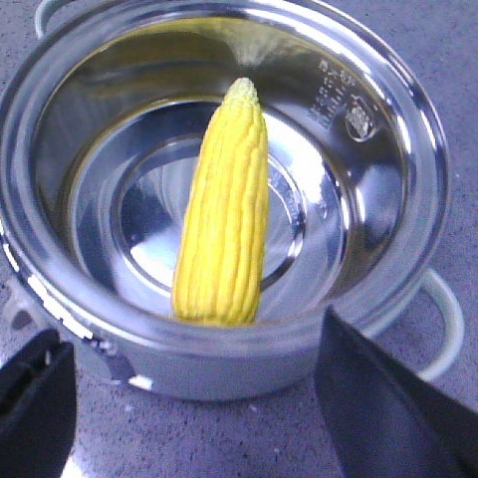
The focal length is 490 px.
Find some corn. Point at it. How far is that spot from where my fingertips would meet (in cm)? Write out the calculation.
Where the fingertips would meet: at (196, 362), depth ≈ 11.7 cm
Corn: at (221, 254), depth ≈ 26.3 cm
Forward = object depth − fingertip depth = 26.3 − 11.7 = 14.6 cm
Right of the fingertips ≈ 1.7 cm
Down from the fingertips ≈ -1.7 cm
Total distance = √(forward² + right² + down²) = √(14.6² + 1.7² + (-1.7)²) = 14.8 cm
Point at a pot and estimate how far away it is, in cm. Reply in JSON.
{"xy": [104, 114], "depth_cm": 32.5}
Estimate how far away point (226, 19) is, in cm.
30.8
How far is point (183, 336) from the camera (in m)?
0.214
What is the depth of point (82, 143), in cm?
31.9
